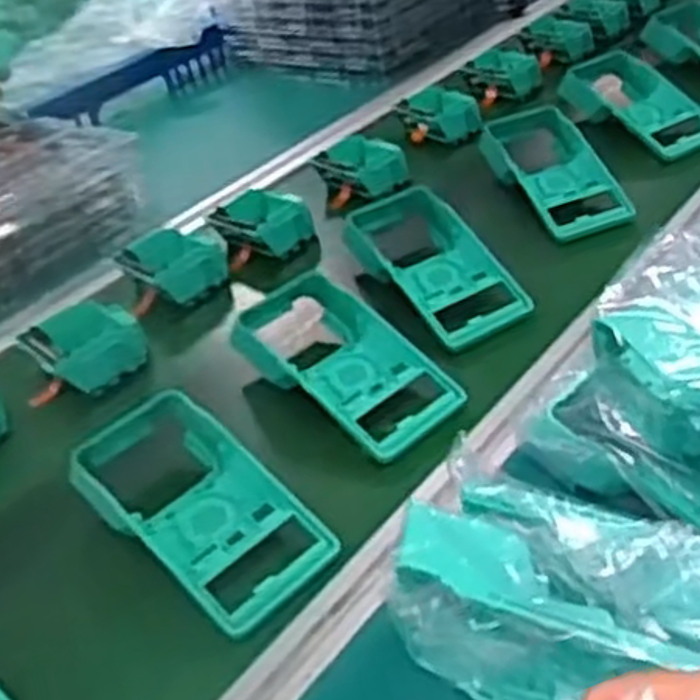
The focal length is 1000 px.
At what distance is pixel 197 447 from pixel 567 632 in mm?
338

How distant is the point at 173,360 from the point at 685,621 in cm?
52.2

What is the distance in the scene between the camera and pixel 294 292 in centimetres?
81.2

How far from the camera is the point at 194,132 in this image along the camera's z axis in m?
1.33

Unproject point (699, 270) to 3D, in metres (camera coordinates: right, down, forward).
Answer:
(0.204, -0.045, 0.566)

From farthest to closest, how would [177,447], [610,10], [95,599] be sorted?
[610,10] > [177,447] > [95,599]

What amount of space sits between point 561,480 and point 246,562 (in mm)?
200

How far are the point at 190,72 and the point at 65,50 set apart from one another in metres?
0.15

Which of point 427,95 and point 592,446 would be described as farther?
point 427,95

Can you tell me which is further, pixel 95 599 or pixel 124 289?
pixel 124 289

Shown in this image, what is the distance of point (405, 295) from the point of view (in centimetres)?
80.7

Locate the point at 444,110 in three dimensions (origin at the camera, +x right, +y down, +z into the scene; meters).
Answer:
(0.102, -0.260, 1.072)

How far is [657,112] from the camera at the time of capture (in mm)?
1025

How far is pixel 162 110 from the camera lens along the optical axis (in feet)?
4.49

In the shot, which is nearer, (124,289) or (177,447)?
(177,447)

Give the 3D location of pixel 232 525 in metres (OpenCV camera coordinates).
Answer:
(-0.069, 0.106, 0.660)

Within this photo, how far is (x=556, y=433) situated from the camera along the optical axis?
1.993ft

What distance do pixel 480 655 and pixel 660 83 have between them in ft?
2.39

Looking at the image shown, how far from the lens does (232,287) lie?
93.3 centimetres

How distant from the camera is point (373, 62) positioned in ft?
4.07

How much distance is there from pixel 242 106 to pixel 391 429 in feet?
2.51

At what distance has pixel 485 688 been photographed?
0.54 m

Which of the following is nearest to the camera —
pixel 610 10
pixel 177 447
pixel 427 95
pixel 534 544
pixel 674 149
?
pixel 534 544
